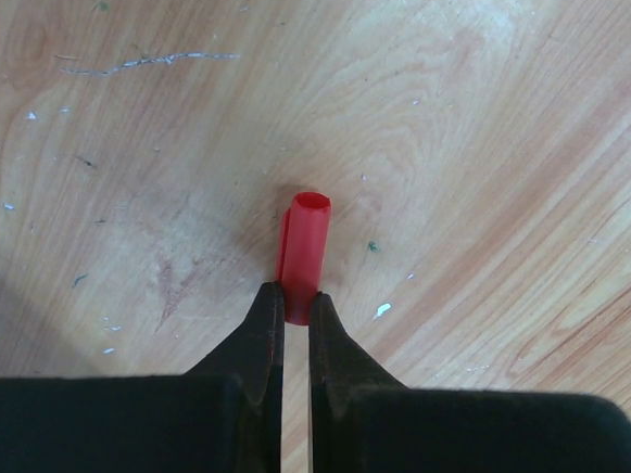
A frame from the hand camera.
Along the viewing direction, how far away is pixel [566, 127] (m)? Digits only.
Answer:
0.133
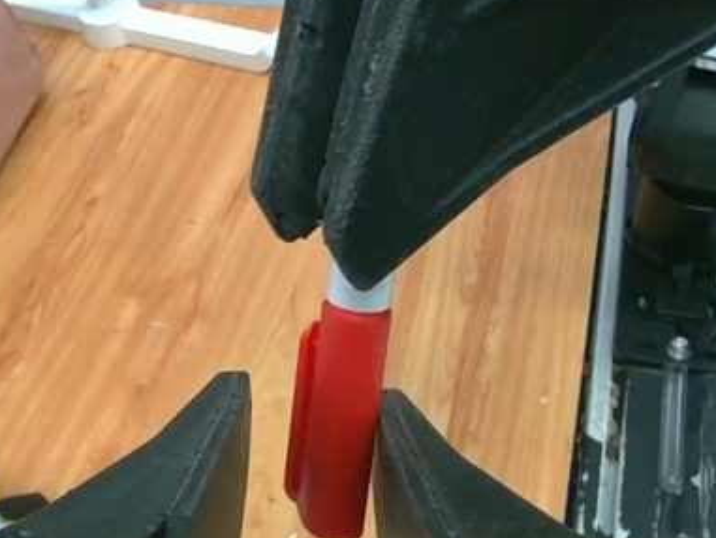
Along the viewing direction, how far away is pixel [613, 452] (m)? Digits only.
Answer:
0.458
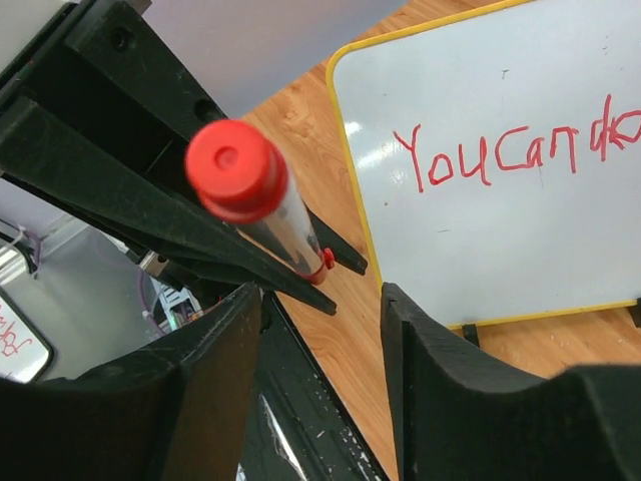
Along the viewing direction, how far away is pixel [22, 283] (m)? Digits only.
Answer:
0.700
